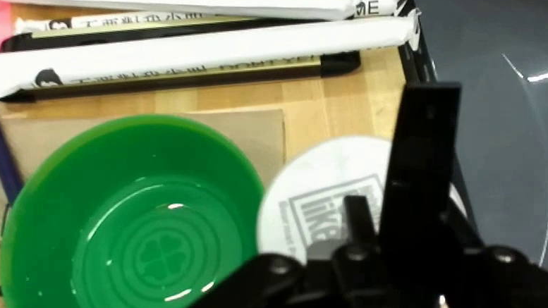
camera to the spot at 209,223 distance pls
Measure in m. 0.278 m.
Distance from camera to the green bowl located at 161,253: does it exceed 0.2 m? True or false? True.
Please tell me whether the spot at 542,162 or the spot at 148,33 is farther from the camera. The spot at 148,33.
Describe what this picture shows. A green bowl, a round white item with printed lettering and some long white paper packets with printed writing sit on a light wooden surface, with a black gripper in the foreground.
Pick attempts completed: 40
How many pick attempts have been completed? 40 pick attempts have been completed.
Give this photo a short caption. Bowl and wrapped packets on wood
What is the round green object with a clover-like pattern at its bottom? A green bowl
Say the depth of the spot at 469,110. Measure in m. 0.300 m.
